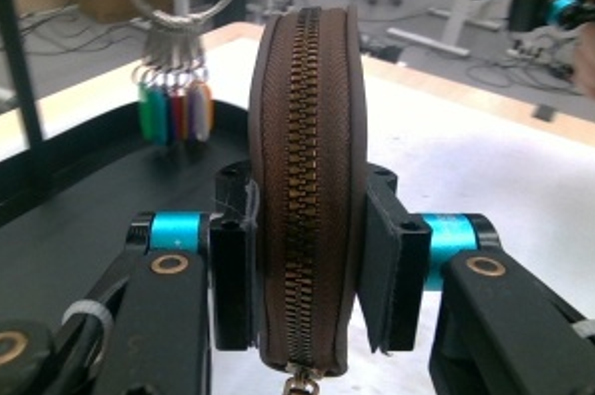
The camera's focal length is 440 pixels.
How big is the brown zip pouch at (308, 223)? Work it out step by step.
True size: about 8.8 cm
Edges: (308, 8), (308, 378)
Size in the image = 378 - 8 = 370 px
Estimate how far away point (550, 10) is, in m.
0.247
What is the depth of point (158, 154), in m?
0.352
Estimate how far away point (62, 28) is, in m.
2.279
